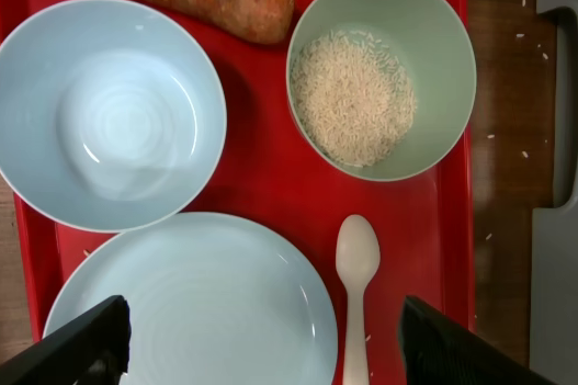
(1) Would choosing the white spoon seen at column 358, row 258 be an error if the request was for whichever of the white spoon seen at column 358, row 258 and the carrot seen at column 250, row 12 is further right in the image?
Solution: No.
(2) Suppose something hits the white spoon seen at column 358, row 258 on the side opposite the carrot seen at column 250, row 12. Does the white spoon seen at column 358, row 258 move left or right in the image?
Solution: Left.
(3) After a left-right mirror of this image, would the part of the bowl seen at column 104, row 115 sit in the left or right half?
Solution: Right.
